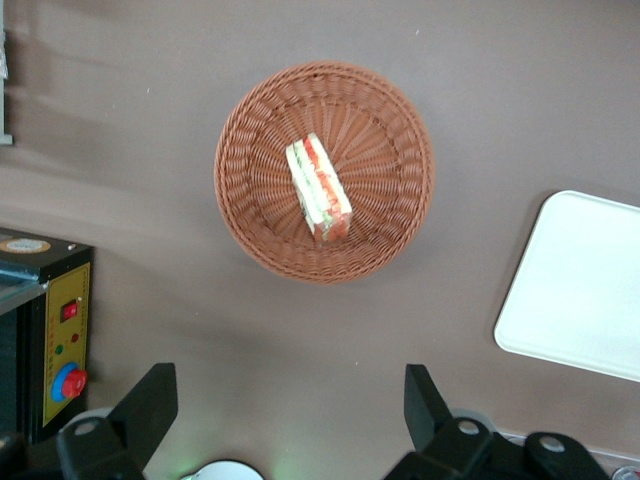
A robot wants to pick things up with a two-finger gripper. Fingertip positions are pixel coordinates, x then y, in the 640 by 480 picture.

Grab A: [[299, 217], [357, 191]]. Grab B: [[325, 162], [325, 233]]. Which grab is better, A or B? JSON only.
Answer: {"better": "A", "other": "slips"}

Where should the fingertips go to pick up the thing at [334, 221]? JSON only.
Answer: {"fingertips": [[295, 217], [355, 179]]}

